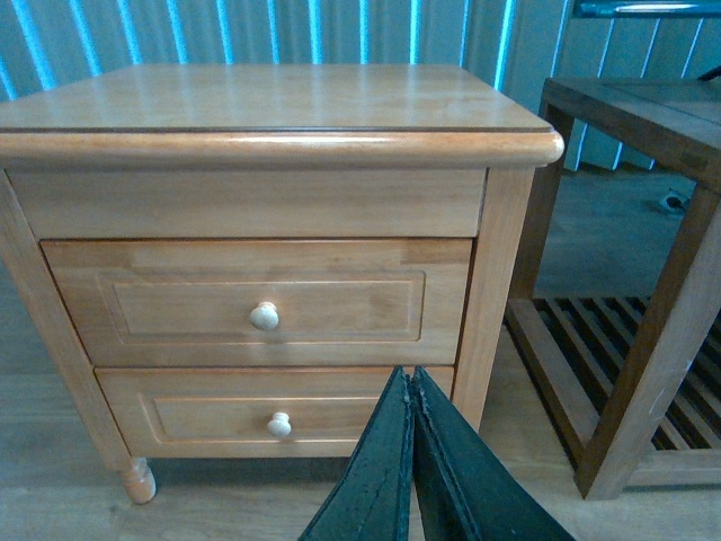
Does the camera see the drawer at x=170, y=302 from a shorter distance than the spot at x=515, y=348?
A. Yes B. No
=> A
